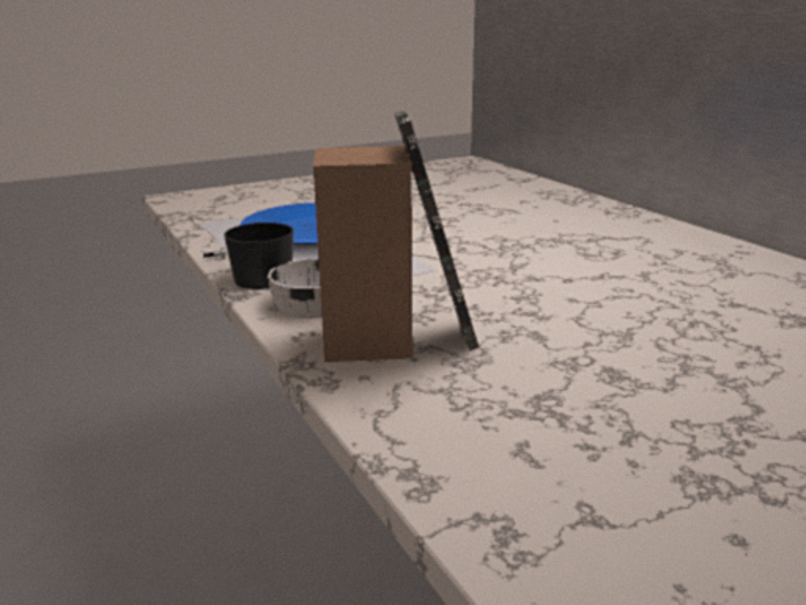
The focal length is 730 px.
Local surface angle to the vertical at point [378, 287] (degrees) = 0 degrees
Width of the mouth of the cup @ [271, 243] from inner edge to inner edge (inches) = 3 inches
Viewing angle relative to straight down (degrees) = 67 degrees
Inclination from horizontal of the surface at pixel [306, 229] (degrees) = 0 degrees
